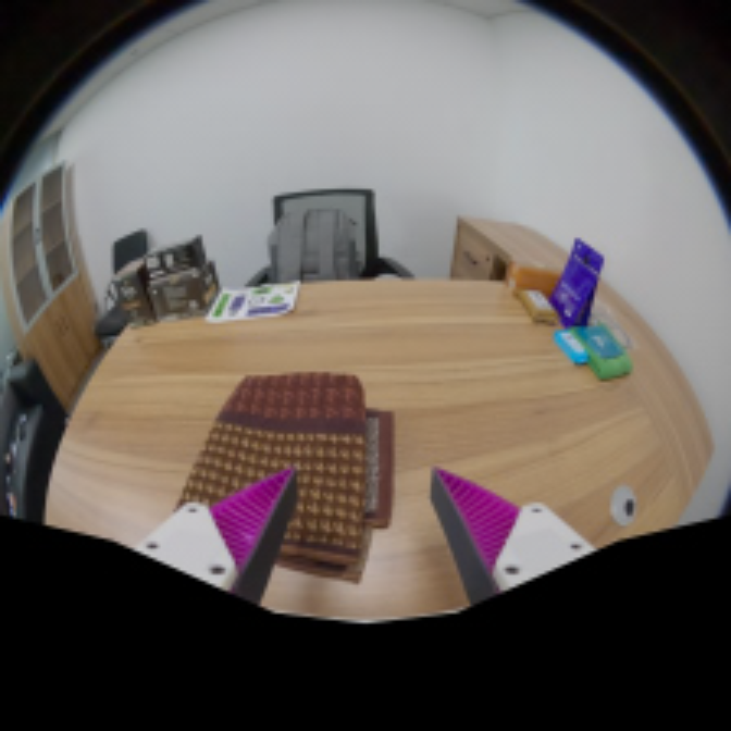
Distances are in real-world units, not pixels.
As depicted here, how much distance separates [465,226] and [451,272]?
279 mm

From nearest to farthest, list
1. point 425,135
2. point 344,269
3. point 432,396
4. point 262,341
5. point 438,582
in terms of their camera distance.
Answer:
point 438,582, point 432,396, point 262,341, point 344,269, point 425,135

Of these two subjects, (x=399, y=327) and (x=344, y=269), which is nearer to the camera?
(x=399, y=327)

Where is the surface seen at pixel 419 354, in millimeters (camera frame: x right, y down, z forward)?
(84, -16, 446)

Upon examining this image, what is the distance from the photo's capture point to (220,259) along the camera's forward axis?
1536mm

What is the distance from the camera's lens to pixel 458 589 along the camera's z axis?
195 mm

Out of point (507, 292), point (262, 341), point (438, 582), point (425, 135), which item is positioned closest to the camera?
point (438, 582)

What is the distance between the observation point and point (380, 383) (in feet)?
1.31

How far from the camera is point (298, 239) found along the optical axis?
920 mm

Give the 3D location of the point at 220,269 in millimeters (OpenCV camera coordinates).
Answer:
(-925, -605, 1575)

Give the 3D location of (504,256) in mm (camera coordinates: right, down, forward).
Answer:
(491, -385, 879)

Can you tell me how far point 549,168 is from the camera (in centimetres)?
94.5

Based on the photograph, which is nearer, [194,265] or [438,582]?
[438,582]

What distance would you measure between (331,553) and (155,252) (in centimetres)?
60.1

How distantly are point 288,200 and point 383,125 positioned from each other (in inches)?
31.26

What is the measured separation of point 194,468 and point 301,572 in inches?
5.98

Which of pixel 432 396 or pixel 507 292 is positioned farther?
pixel 507 292

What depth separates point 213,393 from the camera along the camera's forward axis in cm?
37.8

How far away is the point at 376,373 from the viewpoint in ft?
1.35

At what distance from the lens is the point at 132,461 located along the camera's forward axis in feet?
0.90

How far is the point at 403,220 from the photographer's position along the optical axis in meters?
1.55

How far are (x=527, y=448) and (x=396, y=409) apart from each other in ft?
0.59

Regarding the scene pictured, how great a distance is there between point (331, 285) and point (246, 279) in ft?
4.25
